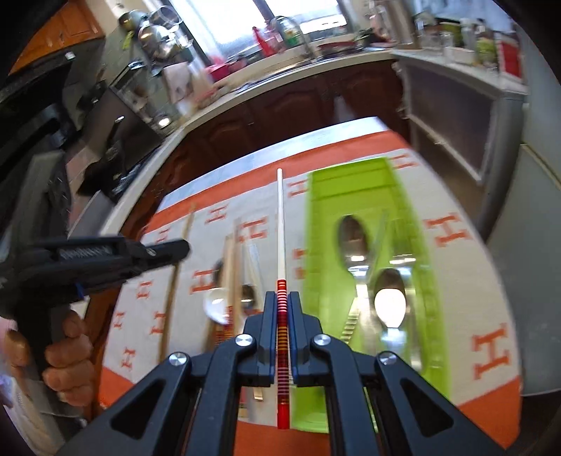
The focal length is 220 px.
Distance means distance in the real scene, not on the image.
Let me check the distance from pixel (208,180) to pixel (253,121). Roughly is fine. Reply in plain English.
About 53cm apart.
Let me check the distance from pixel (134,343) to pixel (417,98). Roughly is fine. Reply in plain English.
About 119cm apart.
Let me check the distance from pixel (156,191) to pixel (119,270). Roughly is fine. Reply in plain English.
About 71cm apart.
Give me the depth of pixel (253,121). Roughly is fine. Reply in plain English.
88cm, roughly.
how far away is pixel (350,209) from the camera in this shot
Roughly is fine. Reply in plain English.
Looks like 28cm.
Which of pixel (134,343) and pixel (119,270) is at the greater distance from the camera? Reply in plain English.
That would be pixel (134,343).
